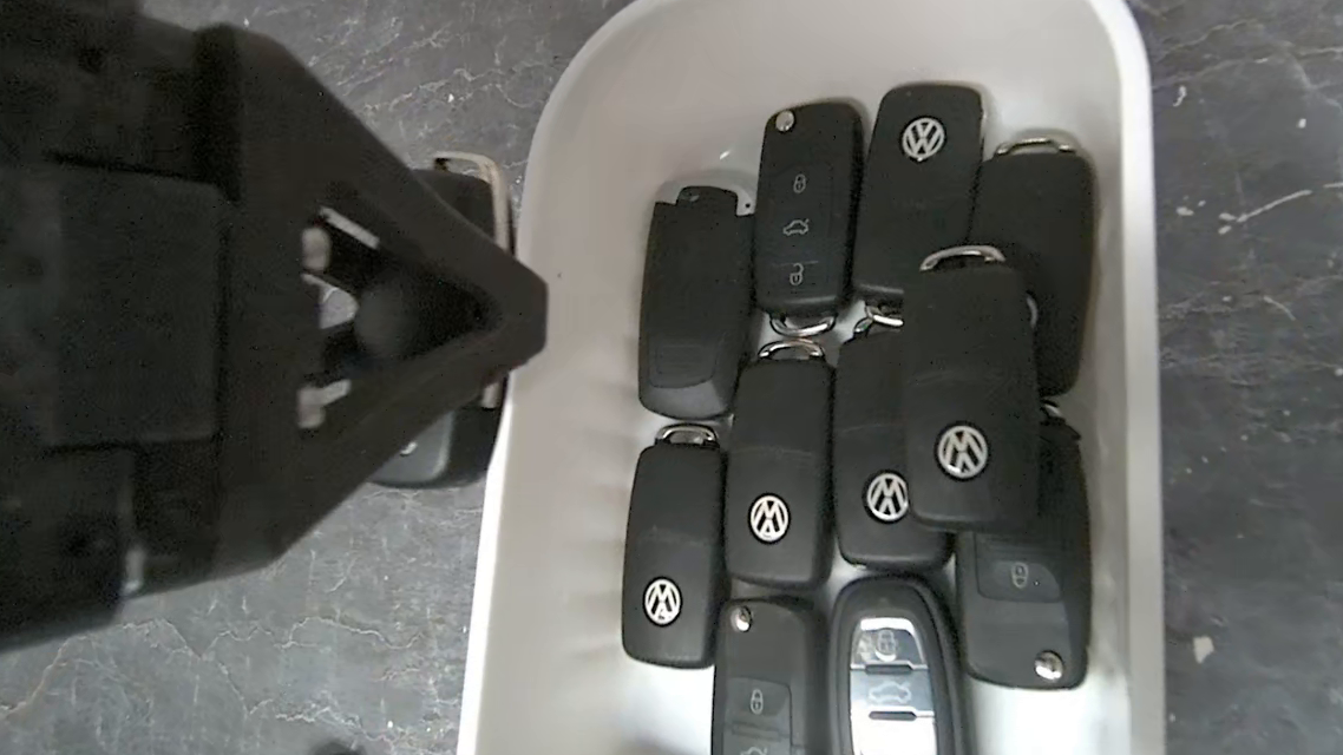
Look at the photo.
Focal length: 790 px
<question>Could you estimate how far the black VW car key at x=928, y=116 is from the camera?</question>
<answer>Around 235 mm.</answer>
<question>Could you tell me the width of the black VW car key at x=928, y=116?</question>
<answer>Around 32 mm.</answer>
